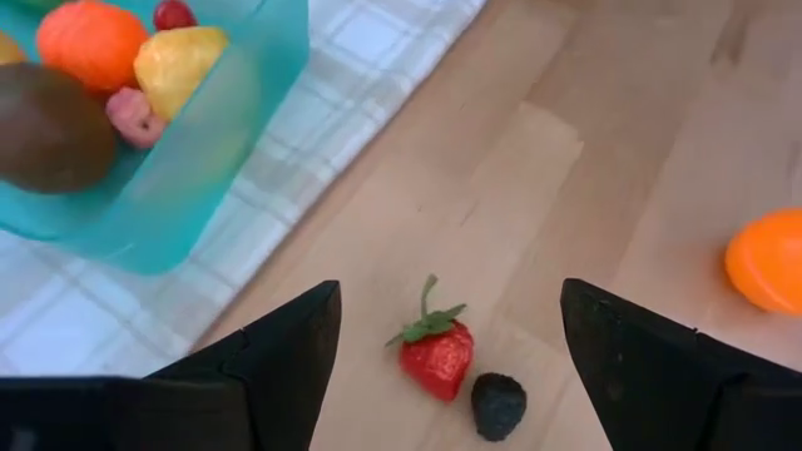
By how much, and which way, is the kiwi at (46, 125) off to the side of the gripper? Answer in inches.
6.5 in left
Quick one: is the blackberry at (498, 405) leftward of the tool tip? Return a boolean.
false
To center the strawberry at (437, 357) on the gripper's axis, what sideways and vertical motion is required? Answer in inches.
0.1 in right / 2.0 in down
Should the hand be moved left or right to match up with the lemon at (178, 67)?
left
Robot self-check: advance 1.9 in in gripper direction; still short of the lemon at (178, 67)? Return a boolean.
true
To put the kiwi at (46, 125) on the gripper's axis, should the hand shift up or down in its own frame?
up
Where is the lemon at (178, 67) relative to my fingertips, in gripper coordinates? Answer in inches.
4.6 in left / 2.5 in up / 4.2 in forward
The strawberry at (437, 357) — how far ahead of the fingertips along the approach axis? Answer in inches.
roughly 1.6 in
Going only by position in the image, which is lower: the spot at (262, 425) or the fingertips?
the spot at (262, 425)
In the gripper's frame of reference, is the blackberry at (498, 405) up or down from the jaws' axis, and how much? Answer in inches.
2.8 in down
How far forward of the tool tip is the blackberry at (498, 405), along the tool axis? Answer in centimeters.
roughly 3.8 cm
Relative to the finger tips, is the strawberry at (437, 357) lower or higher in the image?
lower
